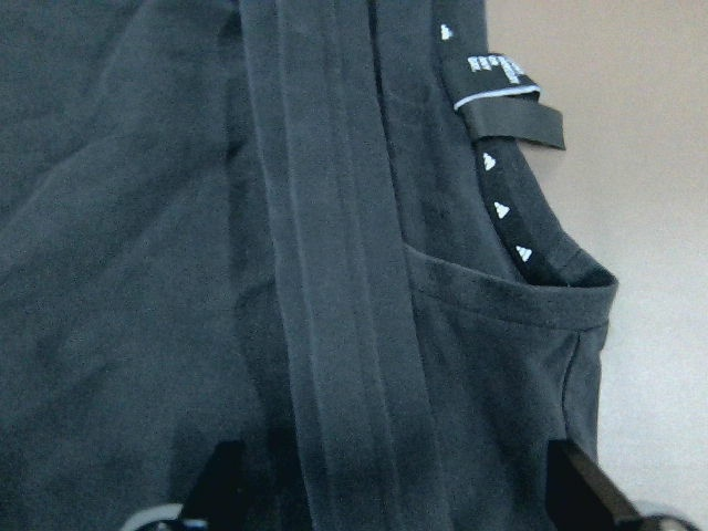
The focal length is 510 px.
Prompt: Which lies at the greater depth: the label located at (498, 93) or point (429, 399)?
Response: The label located at (498, 93) is further.

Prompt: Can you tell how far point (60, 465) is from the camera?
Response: Roughly 13.8 cm.

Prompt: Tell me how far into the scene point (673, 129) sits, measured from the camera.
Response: The camera is 24.1 cm from point (673, 129).

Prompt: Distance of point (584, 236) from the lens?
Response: Its depth is about 21.3 cm.

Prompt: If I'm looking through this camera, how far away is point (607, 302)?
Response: About 19.2 cm from the camera.

